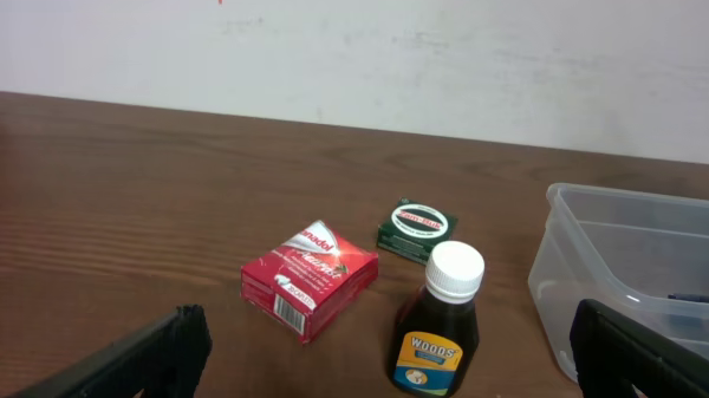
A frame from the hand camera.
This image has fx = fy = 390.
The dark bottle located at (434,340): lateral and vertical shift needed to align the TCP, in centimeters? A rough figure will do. right by 3 centimeters / down by 11 centimeters
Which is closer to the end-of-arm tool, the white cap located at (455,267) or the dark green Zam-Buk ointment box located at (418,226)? the white cap
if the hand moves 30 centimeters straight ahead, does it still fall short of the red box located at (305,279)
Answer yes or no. no
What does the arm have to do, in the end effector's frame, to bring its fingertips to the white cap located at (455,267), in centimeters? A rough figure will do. right by 4 centimeters / down by 6 centimeters / forward by 9 centimeters
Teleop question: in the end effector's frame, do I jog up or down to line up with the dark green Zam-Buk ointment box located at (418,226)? down
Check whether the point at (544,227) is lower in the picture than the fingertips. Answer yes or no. no
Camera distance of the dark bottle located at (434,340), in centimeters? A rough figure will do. 22 centimeters
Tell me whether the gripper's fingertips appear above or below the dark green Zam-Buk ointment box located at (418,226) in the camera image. below
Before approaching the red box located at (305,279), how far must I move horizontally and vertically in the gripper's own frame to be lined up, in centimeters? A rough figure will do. left by 6 centimeters / down by 11 centimeters
